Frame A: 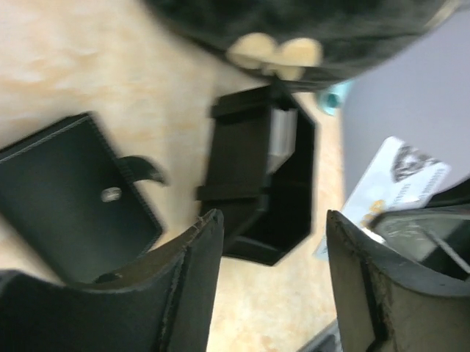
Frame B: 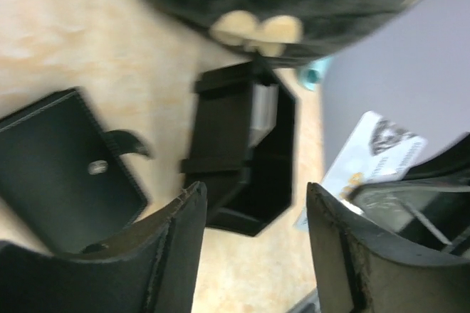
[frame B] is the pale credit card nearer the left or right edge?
right
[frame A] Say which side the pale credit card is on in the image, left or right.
right
